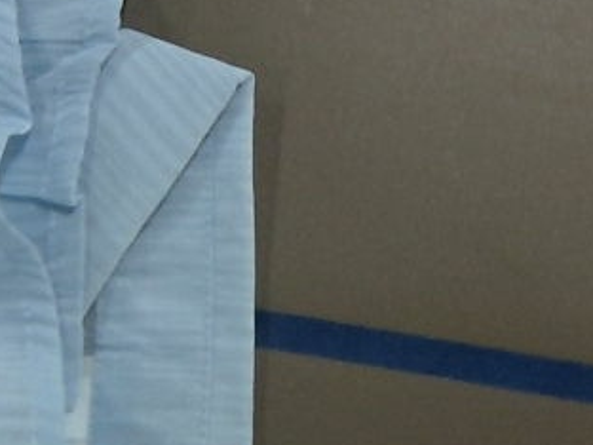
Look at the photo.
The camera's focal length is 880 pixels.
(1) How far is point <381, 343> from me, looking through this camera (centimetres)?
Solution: Approximately 23.0 cm.
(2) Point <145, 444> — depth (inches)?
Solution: Approximately 8.8 in.
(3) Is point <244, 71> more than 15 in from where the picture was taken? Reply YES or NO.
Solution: NO.
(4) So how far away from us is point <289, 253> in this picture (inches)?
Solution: Approximately 9.1 in.
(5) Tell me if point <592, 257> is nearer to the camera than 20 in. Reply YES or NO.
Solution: YES.
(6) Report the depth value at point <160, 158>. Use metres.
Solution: Approximately 0.230 m.
